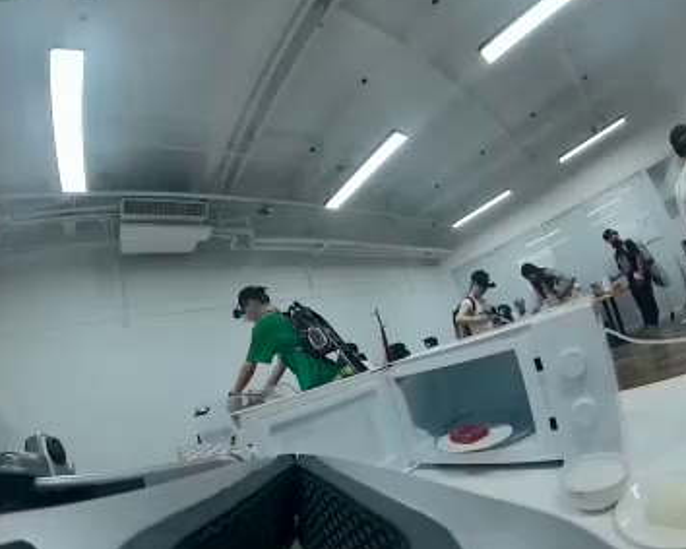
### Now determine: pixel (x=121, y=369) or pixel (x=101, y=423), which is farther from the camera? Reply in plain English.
Pixel (x=121, y=369), I'd say.

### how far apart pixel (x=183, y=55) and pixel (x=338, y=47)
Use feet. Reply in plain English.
The distance is about 4.7ft.

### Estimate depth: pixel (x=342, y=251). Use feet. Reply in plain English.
Looks like 16.6ft.

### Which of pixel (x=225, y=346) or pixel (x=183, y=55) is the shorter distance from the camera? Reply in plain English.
Pixel (x=183, y=55) is closest.

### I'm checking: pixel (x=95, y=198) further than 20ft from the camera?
No.

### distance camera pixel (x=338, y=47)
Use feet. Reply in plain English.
Depth: 8.4ft.

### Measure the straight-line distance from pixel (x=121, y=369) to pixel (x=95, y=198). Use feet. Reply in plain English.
It comes to 6.1ft.

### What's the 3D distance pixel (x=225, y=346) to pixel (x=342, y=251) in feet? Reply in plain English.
Around 8.6ft.

